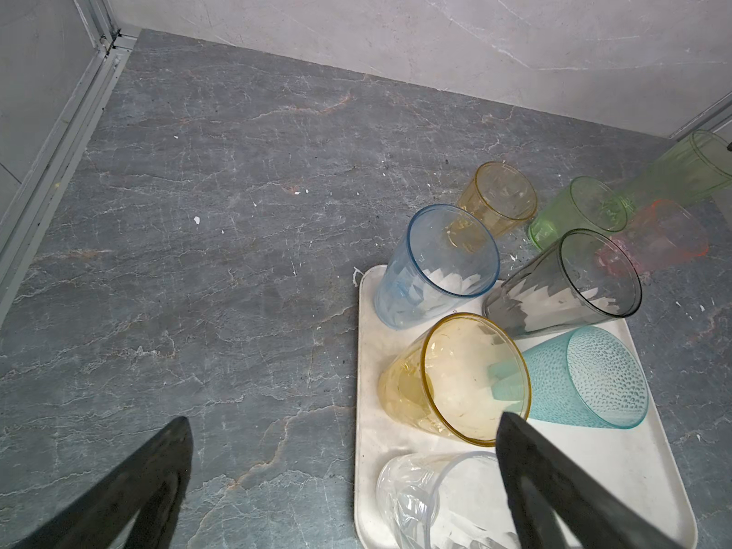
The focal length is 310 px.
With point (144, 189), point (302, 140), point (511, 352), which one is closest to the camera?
point (511, 352)

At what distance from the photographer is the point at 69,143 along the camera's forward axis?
388 mm

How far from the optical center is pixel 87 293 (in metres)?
0.30

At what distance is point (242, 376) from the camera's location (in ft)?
1.02

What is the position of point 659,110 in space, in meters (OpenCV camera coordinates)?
(0.624, -0.328, 0.685)

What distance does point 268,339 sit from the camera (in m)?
0.33

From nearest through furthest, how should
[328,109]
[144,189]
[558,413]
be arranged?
[558,413] → [144,189] → [328,109]

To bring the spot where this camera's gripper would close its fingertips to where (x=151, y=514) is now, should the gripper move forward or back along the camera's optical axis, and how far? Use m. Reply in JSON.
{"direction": "back", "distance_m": 0.017}

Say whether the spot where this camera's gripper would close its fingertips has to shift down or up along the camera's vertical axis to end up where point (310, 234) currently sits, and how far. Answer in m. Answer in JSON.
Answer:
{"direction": "up", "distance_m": 0.096}

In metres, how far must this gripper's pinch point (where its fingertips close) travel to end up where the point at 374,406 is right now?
0.25

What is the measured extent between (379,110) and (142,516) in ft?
1.81

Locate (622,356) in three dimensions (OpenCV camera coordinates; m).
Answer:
(0.231, 0.068, 0.298)

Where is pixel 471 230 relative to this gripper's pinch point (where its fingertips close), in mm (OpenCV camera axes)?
(102, -85, 188)

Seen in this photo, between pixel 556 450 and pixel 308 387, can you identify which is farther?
pixel 308 387

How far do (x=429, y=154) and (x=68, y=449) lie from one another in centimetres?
54.8

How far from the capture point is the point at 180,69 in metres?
0.44

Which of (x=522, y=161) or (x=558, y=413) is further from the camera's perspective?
(x=522, y=161)

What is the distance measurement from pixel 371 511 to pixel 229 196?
362 millimetres

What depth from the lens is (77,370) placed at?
0.28 m

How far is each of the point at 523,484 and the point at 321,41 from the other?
62.0 cm

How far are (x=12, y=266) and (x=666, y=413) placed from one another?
795 mm

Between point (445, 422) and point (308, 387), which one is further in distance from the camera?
point (308, 387)

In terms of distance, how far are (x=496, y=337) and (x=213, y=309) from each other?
10.99 inches

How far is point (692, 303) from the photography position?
0.53 m

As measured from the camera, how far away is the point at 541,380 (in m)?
0.30

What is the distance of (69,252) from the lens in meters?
0.31

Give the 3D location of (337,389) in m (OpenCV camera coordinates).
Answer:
(-0.032, 0.114, 0.333)
